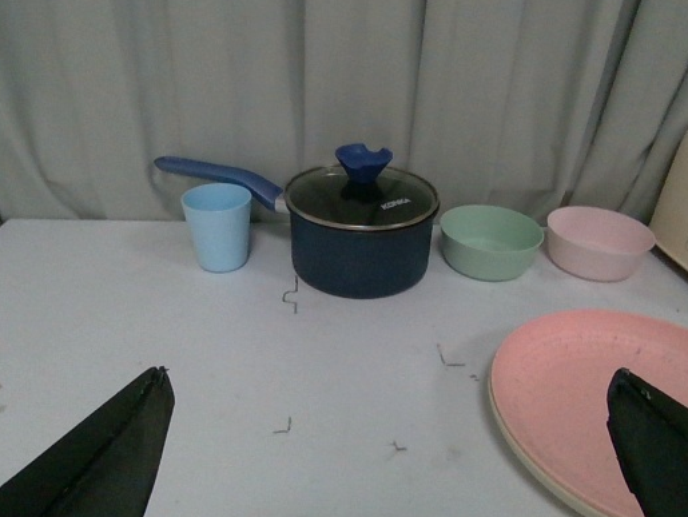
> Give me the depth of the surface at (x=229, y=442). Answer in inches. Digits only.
15.9
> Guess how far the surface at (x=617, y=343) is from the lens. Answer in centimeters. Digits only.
49.1
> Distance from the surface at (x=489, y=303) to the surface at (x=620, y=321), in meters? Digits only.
0.128
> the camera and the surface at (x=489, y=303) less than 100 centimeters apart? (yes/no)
yes
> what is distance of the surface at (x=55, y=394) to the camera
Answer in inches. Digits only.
17.4
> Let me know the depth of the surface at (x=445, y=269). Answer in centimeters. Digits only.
63.4
